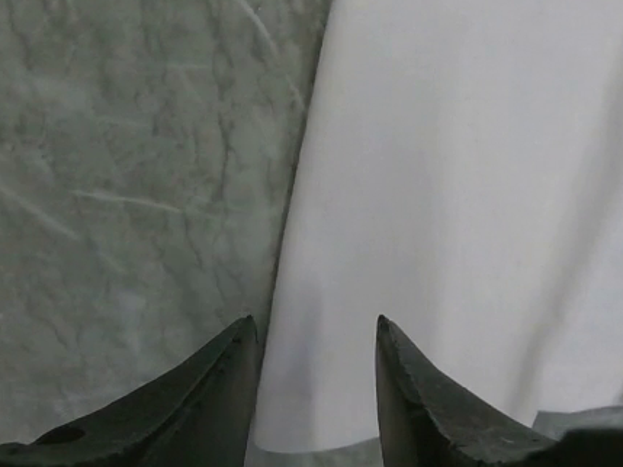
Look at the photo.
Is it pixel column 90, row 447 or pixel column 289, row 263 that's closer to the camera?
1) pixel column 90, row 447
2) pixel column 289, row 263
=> 1)
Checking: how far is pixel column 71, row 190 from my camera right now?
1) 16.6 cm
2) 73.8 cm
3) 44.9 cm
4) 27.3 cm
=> 1)
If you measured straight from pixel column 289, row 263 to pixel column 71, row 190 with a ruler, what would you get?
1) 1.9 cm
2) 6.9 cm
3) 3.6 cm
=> 2)
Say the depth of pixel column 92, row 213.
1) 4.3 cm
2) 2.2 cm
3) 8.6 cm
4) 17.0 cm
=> 4)
